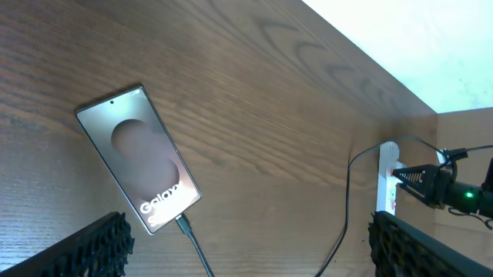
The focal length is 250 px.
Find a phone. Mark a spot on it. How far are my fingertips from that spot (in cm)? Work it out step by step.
Where the fingertips would meet: pixel (246, 227), depth ≈ 9.5 cm
Phone: pixel (120, 121), depth ≈ 28.1 cm
Forward = object depth - fingertip depth = 28.1 - 9.5 = 18.6 cm
Right of the fingertips ≈ -14.3 cm
Down from the fingertips ≈ -5.3 cm
Total distance = √(forward² + right² + down²) = √(18.6² + (-14.3)² + (-5.3)²) = 24.1 cm
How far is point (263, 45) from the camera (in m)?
0.431
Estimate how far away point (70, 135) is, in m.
0.260
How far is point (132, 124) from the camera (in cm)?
28.8
